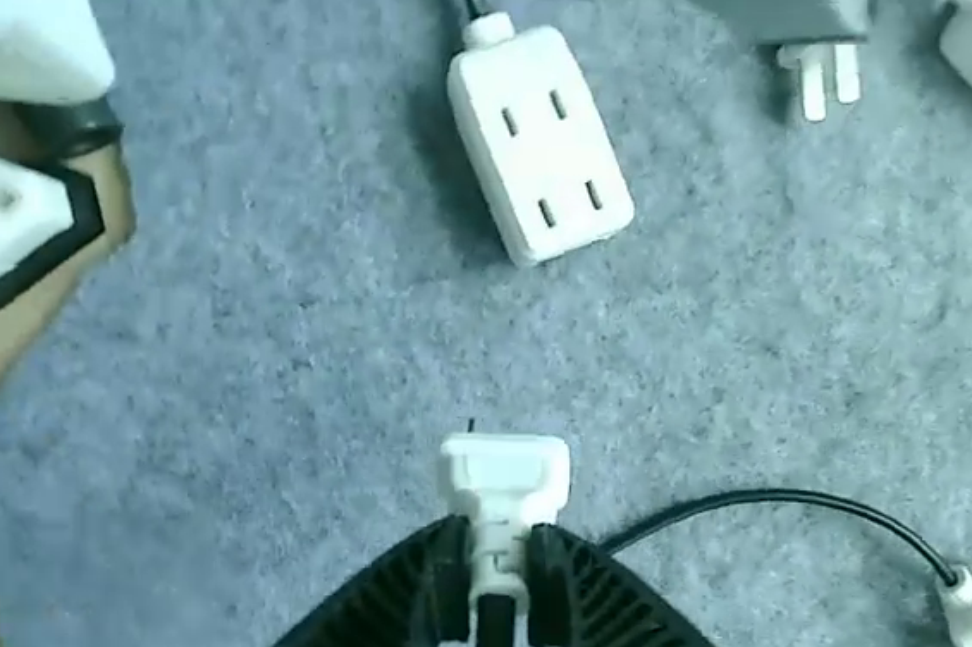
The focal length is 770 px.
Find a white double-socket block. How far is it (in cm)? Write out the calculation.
Location: (541, 141)
Edge pixels: (470, 157), (596, 106)
Span in the image = √((596 - 470)² + (157 - 106)²) = 136 px
Real span ≈ 3.1 cm
Distance = focal length × real span / span in the image = 770 × 3.1 / 136 = 17.6 cm
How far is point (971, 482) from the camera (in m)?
0.235
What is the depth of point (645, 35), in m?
0.198
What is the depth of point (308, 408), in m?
0.189
